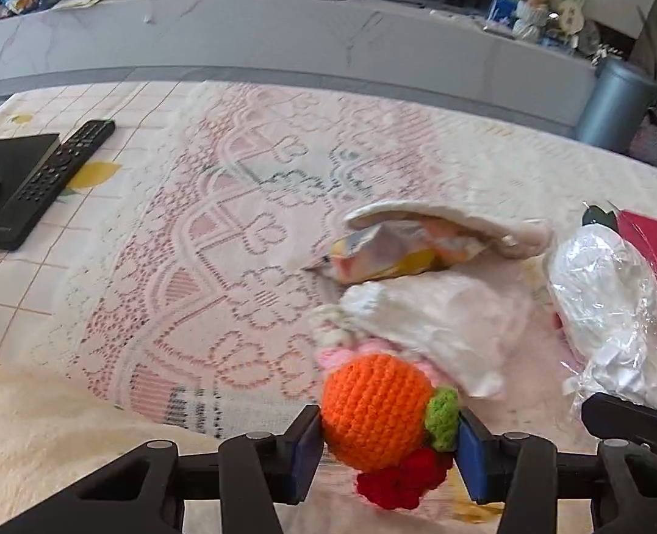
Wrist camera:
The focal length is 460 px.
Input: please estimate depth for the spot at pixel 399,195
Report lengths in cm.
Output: Close to 44.0 cm.
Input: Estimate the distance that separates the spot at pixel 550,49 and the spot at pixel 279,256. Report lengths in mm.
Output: About 1717 mm.
